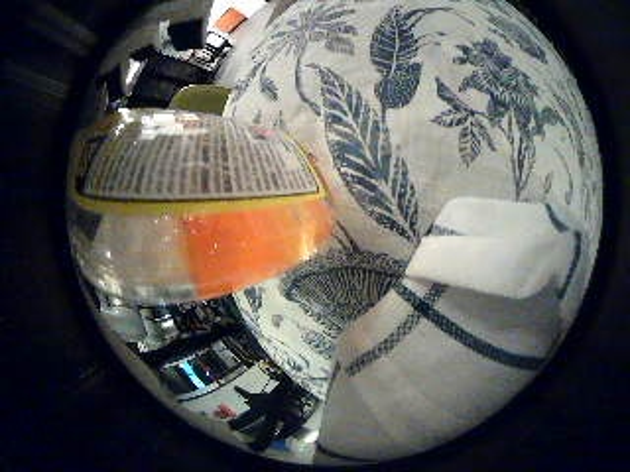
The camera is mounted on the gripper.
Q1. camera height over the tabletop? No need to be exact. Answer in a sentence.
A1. The camera is at 0.07 m.

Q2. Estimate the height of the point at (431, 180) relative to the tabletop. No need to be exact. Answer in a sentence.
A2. Its height is 0.00 m.

